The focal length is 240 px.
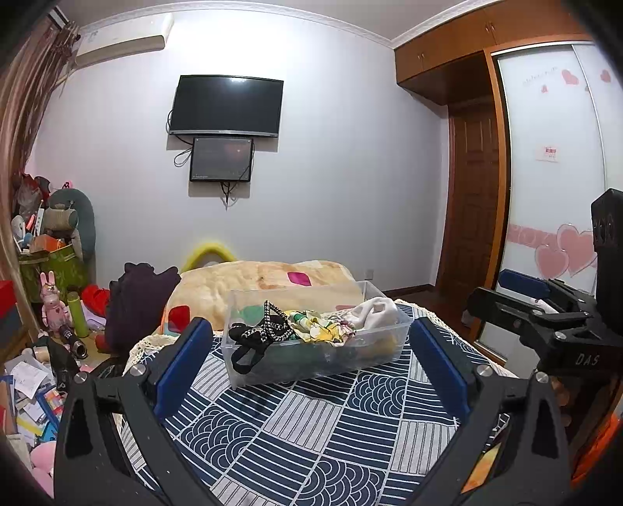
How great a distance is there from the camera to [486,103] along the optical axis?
1.464 meters

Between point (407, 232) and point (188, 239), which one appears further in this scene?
point (407, 232)

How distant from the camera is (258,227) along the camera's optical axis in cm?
162.0

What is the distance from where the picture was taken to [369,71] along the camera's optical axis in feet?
5.326

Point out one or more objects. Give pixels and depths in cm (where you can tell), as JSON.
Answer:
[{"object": "floral cloth", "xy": [319, 331], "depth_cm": 25.7}, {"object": "beige blanket", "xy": [265, 280], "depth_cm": 82.9}, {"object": "blue-and-white patterned cloth", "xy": [304, 428], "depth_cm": 21.8}, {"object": "black beaded band", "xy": [261, 328]}, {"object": "clear plastic bin", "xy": [389, 339]}, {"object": "white cloth", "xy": [374, 311], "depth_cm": 32.1}]

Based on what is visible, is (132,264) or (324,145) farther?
(324,145)

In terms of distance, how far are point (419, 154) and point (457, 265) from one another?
1142 millimetres

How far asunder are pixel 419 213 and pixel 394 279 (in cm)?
69.1

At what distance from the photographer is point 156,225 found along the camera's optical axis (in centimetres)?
134.9

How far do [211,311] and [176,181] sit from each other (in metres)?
1.110

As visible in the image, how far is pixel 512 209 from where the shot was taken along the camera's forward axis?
102.0cm

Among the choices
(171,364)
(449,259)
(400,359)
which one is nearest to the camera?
(171,364)

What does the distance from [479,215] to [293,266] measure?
1.829m

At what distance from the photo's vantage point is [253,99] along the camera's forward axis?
52.12 inches

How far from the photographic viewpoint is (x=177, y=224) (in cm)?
140.3

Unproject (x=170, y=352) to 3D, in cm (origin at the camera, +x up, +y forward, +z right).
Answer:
(-4.1, 7.9, -5.8)

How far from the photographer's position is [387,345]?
0.307 meters

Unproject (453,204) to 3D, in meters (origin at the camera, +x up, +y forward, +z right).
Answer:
(0.476, 2.079, 1.421)
